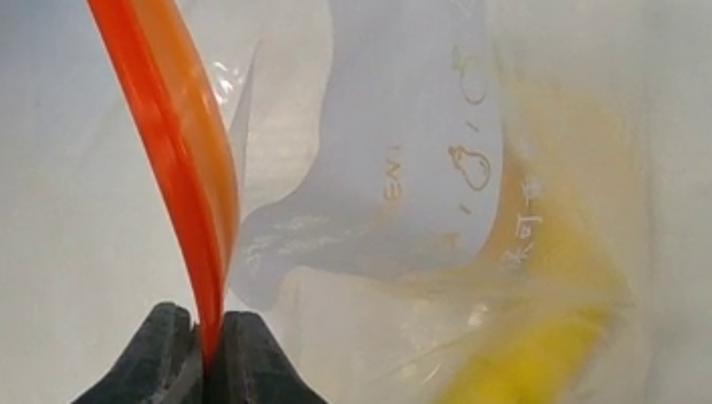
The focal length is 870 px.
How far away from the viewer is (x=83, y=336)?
1.237 ft

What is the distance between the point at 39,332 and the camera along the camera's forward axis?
0.381 metres

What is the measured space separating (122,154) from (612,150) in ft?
0.654

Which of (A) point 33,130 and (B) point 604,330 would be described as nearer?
(B) point 604,330

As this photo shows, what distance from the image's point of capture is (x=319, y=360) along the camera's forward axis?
0.345 metres

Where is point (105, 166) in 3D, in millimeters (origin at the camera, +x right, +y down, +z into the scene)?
(-112, -16, 378)

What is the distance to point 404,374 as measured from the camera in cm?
34.0

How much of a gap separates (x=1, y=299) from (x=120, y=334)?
0.063 m

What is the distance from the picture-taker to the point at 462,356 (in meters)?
0.338

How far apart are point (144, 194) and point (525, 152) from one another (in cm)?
15.9

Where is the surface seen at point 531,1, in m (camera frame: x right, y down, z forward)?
(0.064, -0.075, 0.343)

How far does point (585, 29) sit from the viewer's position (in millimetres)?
340

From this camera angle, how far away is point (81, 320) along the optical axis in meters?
0.377

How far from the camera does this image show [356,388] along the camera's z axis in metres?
0.342

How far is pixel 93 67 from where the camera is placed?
0.378 metres

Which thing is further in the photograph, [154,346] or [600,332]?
[600,332]

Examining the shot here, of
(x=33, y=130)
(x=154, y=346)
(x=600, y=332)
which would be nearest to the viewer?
(x=154, y=346)

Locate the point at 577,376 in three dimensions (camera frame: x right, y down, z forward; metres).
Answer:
(0.079, 0.064, 0.331)

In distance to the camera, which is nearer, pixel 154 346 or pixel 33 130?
pixel 154 346

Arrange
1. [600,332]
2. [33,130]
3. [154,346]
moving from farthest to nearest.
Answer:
[33,130], [600,332], [154,346]

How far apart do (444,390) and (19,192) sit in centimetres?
20.8

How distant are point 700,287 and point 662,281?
1.2cm
